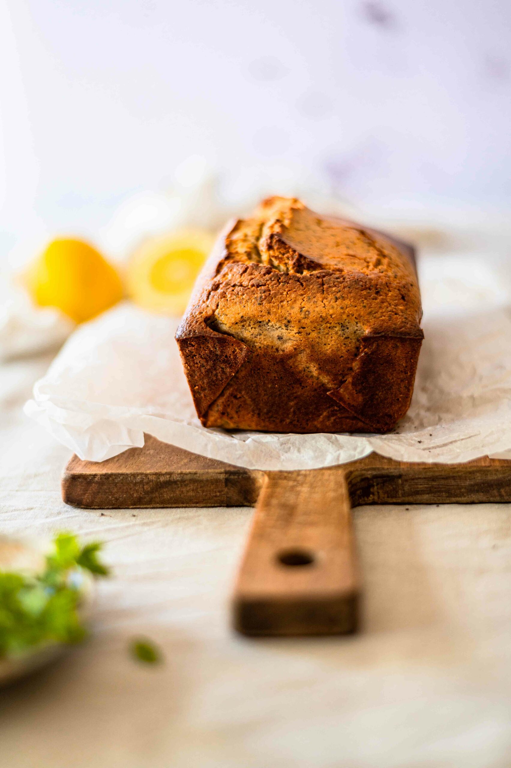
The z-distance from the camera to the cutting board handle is forty centimetres.
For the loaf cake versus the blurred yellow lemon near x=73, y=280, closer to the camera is the loaf cake.
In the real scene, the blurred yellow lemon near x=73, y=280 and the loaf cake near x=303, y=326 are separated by twenty-six centimetres, point to point.
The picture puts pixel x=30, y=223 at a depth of ninety-two centimetres.
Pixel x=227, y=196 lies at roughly seventy-nine centimetres from the camera.
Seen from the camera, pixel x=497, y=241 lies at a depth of seventy-nine centimetres.
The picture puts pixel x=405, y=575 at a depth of forty-one centimetres.
